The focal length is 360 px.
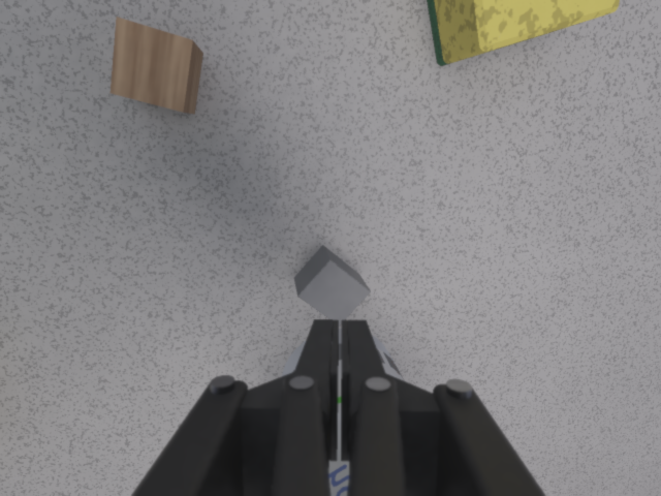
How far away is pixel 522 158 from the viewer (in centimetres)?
19.5

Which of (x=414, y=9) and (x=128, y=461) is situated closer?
(x=414, y=9)

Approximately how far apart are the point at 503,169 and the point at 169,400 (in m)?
0.224

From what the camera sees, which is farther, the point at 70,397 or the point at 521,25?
the point at 70,397

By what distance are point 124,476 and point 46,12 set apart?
23.9 cm

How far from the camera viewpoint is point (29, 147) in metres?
0.154

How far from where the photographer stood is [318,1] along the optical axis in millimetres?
155

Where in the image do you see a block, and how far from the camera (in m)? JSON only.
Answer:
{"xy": [331, 285], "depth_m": 0.173}

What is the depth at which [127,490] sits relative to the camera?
21.9cm

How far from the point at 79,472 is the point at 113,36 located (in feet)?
0.757

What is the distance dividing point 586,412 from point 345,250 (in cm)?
23.0

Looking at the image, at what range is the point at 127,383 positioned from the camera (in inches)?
7.74

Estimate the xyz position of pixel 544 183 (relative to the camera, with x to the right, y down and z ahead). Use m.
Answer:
(0.119, -0.036, 0.202)

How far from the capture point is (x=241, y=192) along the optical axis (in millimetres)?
175

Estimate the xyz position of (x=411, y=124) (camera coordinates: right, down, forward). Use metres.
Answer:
(0.040, -0.061, 0.179)

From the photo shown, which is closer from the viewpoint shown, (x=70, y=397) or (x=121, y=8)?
(x=121, y=8)

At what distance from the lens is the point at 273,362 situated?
20.8cm

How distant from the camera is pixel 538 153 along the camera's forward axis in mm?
196
